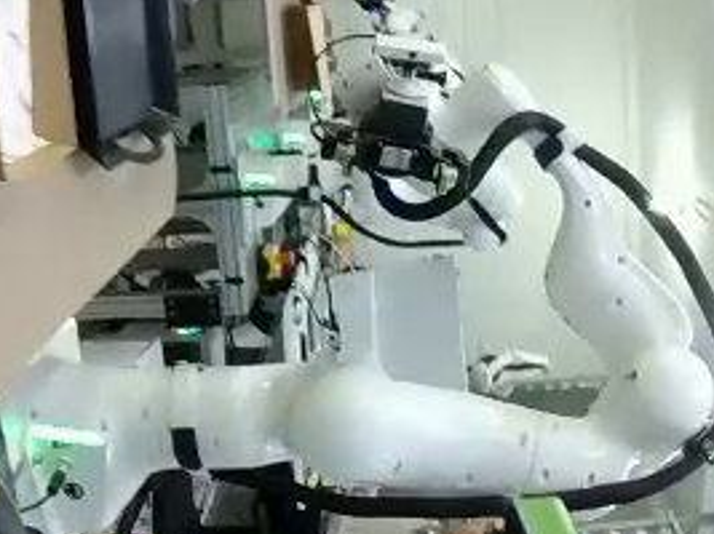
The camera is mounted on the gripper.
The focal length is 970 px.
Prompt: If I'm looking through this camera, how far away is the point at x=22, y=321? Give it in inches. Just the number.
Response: 25.5

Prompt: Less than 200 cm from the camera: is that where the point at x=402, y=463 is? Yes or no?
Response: yes

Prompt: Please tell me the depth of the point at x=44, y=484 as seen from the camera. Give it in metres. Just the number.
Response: 0.952

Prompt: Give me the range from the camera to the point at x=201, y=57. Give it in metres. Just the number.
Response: 2.757

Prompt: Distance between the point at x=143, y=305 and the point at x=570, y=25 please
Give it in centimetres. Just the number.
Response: 294.2

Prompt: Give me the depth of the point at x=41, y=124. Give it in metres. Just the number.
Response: 0.681

